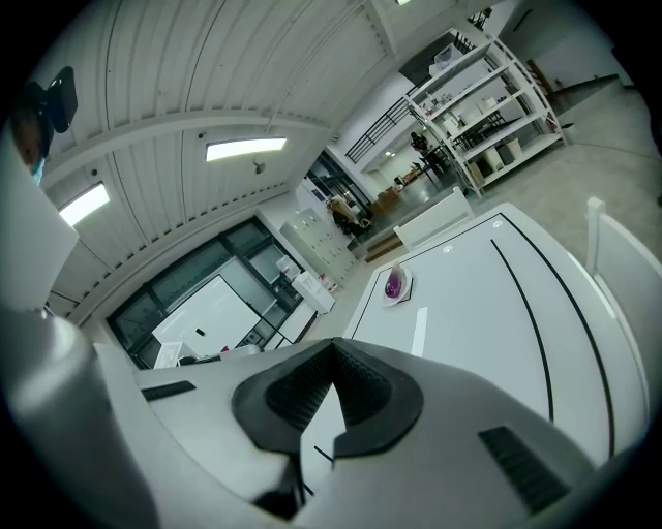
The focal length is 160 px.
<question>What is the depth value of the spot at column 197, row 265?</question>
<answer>7.9 ft or so.</answer>
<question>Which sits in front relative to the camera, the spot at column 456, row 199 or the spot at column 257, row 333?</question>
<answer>The spot at column 456, row 199.</answer>
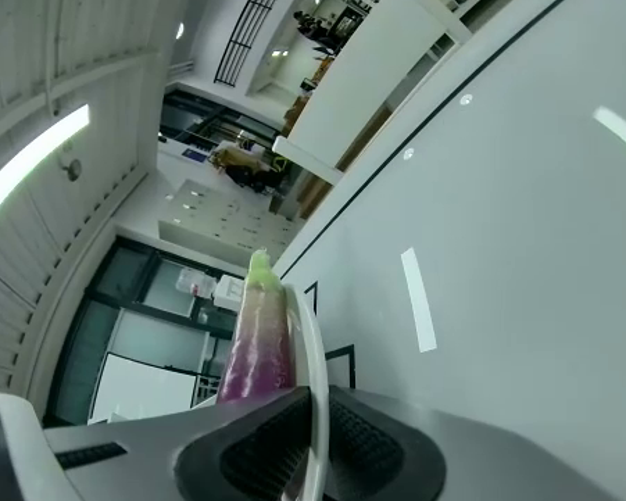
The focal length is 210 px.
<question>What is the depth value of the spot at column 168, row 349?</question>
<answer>7.2 ft or so.</answer>
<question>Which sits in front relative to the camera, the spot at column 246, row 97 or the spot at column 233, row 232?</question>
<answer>The spot at column 233, row 232.</answer>
